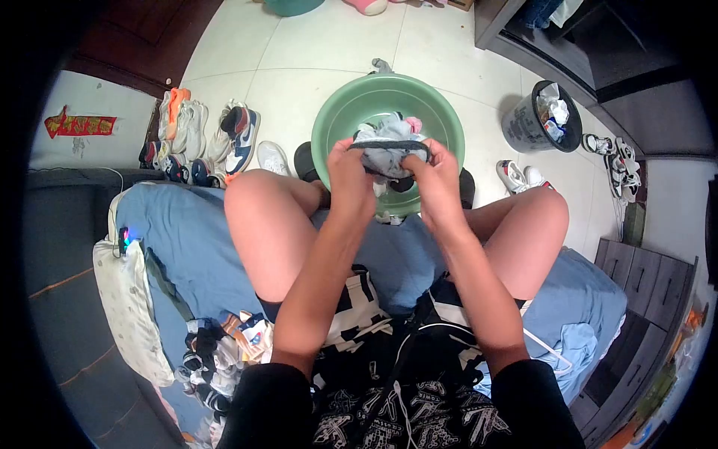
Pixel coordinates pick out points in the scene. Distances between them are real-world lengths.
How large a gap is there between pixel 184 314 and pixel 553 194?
971 mm

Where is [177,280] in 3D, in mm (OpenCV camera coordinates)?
(-568, 139, 476)

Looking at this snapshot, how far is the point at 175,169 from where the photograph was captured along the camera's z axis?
747 millimetres

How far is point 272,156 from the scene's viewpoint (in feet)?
2.484

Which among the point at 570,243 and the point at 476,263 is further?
the point at 570,243

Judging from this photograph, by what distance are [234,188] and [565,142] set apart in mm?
1041

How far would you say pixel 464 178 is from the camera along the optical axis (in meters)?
0.818

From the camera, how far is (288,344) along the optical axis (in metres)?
0.296

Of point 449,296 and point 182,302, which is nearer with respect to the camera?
point 449,296

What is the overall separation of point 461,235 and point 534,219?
17.4 cm

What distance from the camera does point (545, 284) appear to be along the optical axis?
48.9 cm

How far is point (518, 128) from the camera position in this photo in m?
0.709

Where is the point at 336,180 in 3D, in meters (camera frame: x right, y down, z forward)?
(-0.046, -0.065, 0.278)

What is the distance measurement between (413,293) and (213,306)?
51.8 cm

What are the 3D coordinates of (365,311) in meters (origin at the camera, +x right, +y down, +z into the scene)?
(-0.014, 0.144, 0.403)

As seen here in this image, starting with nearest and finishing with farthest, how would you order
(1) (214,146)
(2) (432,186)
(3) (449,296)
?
1. (2) (432,186)
2. (3) (449,296)
3. (1) (214,146)

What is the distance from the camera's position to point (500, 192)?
0.879m

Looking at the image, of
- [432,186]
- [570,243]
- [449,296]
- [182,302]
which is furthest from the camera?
[570,243]

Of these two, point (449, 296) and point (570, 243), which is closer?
point (449, 296)

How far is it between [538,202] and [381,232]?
373 mm

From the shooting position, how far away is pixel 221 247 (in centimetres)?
42.8

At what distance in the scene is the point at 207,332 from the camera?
1.467 feet

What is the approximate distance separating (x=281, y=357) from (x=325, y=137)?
617mm
